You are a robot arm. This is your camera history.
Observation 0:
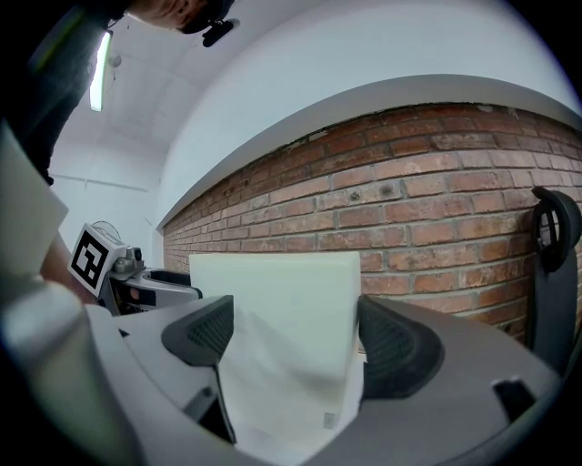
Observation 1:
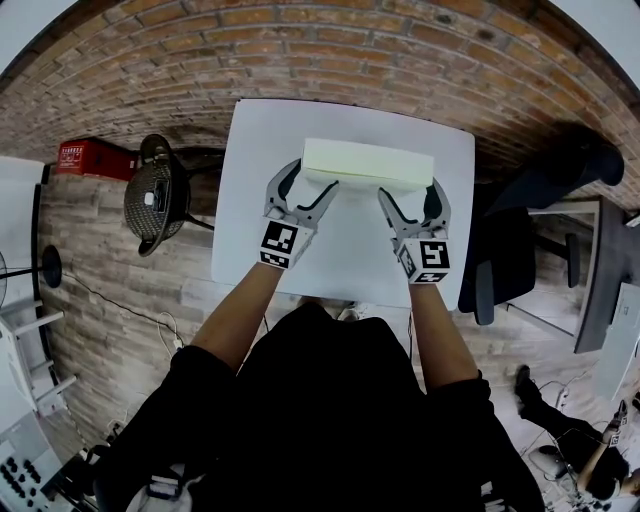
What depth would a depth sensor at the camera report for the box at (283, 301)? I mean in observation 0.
That's 8 cm.

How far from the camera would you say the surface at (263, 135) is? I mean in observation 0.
It's roughly 38 cm from the lens.

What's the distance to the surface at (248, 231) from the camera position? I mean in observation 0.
Its depth is about 57 cm.

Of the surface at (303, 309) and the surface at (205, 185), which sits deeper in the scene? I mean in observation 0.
The surface at (205, 185), by depth.

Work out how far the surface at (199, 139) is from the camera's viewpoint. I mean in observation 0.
Maybe 71 cm.

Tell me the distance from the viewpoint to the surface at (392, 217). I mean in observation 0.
I'd estimate 30 cm.

